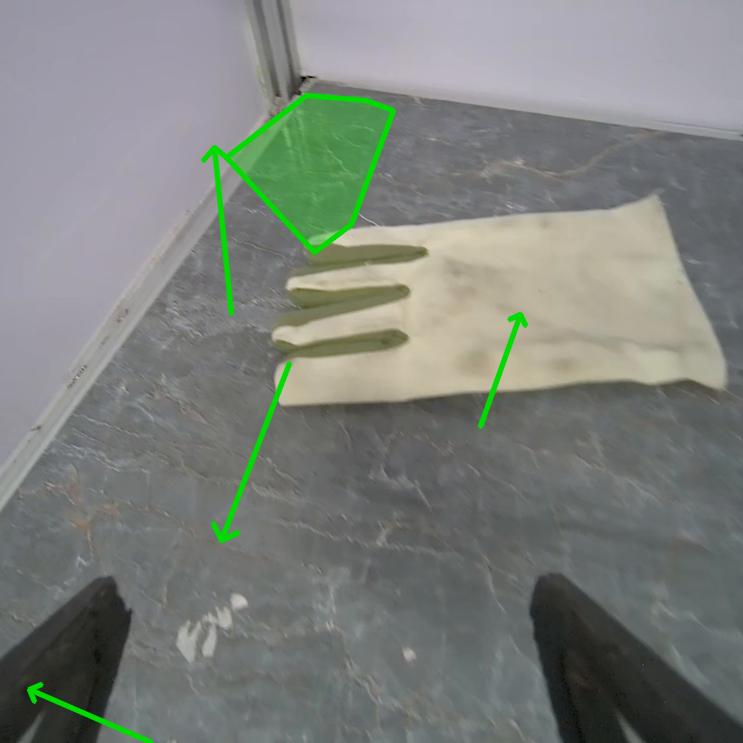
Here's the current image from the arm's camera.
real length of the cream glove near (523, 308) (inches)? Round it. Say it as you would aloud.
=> Ten inches.
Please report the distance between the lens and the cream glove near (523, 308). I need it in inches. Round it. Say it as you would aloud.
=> Ten inches.
